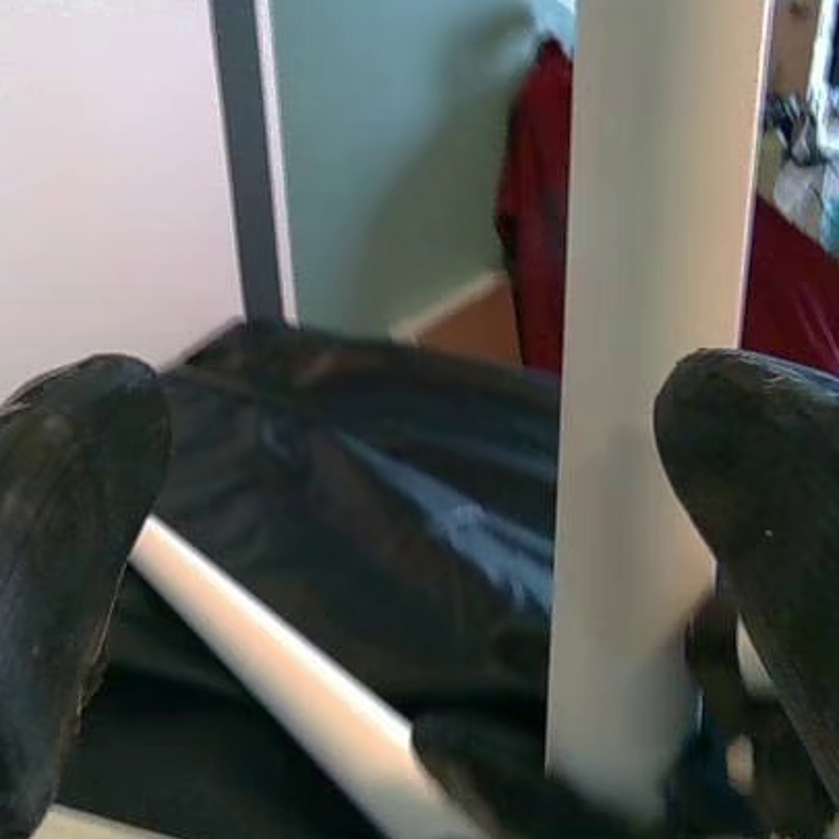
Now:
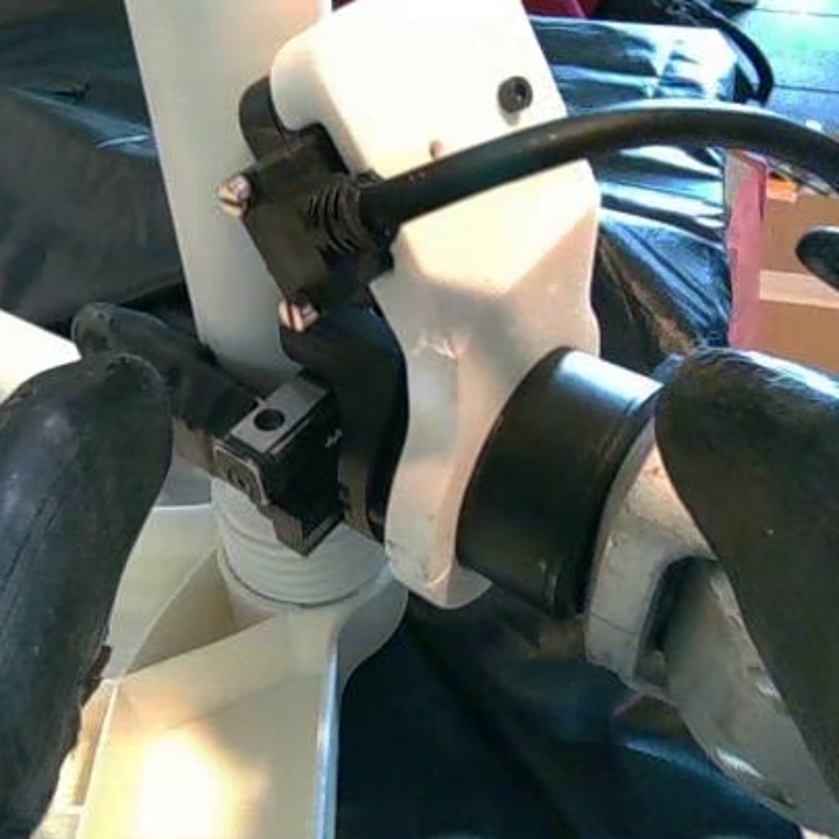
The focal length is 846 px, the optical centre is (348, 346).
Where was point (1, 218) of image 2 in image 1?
[335, 569]
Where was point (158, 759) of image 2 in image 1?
out of view
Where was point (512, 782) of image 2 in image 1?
out of view
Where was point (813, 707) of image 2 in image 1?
on the gripper
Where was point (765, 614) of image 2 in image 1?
on the gripper
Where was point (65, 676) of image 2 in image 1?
on the gripper
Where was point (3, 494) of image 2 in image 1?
on the gripper
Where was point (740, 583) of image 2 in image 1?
on the gripper
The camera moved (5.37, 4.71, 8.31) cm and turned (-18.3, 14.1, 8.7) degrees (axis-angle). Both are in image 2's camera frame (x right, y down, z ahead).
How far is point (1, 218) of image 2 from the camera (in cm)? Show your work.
Match in image 1: (335, 569)
Lens distortion: small
Corrected for the turn = (335, 569) rotated by (18.3, -14.1, -8.7) degrees = (138, 311)
Disparity in x = 138 - 1 = 137 px
Pixels from centre = 138 - 348 = -210 px
Depth = (focal length * move right - pixels from centre * move ahead) / disparity = (846 * 5.37 - (-210) * 8.31) / 137 = (4543.02 - (-1745.1)) / 137 = 6288.12 / 137 = 45.9 cm
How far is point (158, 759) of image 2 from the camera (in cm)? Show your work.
Match in image 1: out of view, so can't triangulate
Depth: about 21.5 cm
